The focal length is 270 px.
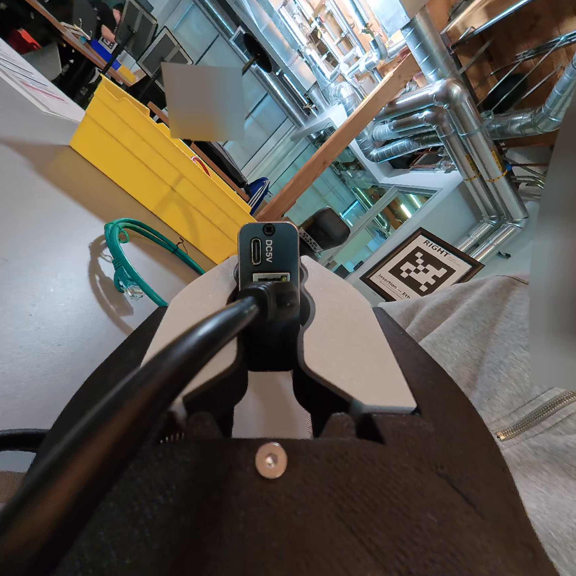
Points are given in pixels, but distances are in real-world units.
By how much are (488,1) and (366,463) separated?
3.35 meters

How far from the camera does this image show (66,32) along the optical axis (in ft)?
6.77

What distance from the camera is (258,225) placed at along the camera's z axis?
92 millimetres

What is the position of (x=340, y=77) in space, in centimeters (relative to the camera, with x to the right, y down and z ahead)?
(77.1, -313.2, 389.1)

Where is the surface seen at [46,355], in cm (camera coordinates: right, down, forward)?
(-12.4, 3.4, 13.4)

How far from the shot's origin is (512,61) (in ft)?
8.37

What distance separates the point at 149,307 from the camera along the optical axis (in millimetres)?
229

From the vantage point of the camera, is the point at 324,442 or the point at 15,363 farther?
the point at 15,363

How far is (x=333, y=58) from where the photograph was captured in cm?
400.2

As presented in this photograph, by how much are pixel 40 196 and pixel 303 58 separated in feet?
18.18

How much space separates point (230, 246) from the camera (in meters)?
0.44

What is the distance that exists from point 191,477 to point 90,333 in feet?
0.51

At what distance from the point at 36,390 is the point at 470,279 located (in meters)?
1.06

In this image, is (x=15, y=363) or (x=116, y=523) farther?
(x=15, y=363)

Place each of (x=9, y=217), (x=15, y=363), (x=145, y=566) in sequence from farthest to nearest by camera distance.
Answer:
(x=9, y=217) > (x=15, y=363) > (x=145, y=566)

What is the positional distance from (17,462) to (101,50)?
4.47 meters

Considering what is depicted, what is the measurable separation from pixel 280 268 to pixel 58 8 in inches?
182.81

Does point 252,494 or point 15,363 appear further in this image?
point 15,363

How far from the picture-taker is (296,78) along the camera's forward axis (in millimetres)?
4525

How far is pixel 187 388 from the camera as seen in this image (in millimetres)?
66

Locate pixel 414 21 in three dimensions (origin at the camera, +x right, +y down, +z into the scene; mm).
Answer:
(984, -2106, 2073)

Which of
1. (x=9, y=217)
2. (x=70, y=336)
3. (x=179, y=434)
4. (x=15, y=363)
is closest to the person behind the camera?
(x=179, y=434)

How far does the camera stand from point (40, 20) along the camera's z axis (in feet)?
5.92
